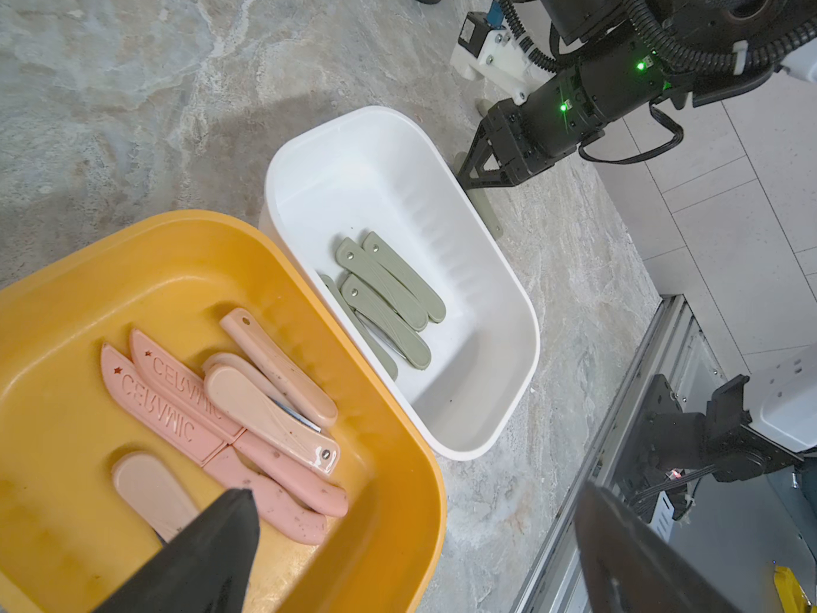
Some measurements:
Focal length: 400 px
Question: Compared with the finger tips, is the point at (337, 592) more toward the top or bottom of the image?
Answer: The point at (337, 592) is nearer the bottom of the image than the finger tips.

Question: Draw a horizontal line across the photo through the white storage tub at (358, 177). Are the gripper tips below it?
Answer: Yes.

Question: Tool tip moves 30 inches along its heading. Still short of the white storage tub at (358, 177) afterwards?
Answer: No

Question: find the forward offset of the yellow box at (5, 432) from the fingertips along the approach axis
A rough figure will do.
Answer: About 3 inches along the axis.

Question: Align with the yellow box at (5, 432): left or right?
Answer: That's left.

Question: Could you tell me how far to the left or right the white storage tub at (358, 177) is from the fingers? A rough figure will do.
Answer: Close to 2 inches to the left.

